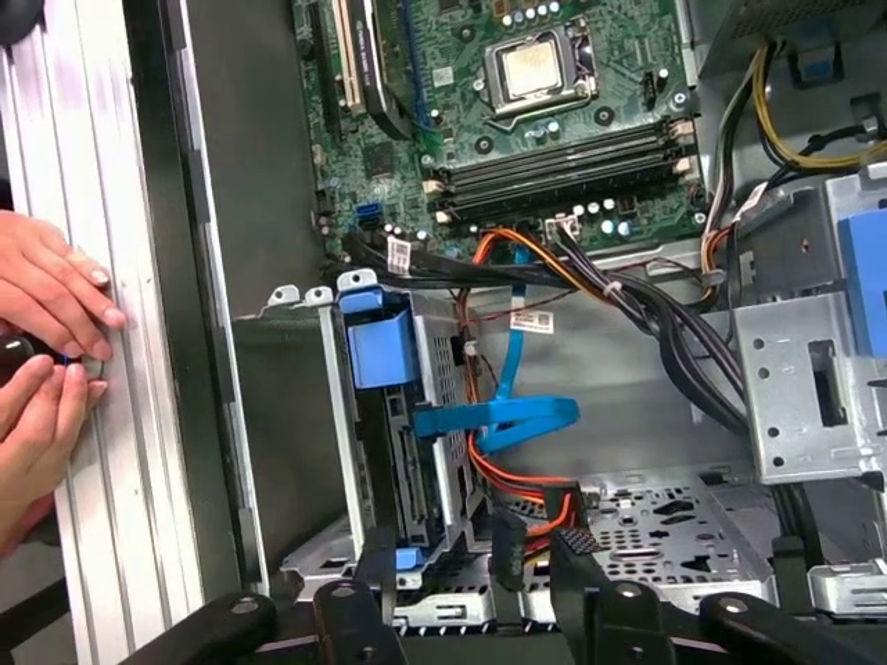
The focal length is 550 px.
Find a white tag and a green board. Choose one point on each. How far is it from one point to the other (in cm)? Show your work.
White tag: pixel (398, 248), depth ~ 29.2 cm
Green board: pixel (367, 166), depth ~ 37.3 cm
Difference in the image plane ~ 7.5 cm
Depth difference = 37.3 - 29.2 = 8.1 cm
Straight-line distance = sqrt(difference in the image plane**2 + depth difference**2) = sqrt(7.5**2 + 8.1**2) = 11.0 cm
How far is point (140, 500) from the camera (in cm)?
44.8
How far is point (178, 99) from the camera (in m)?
0.232
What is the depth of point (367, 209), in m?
0.366
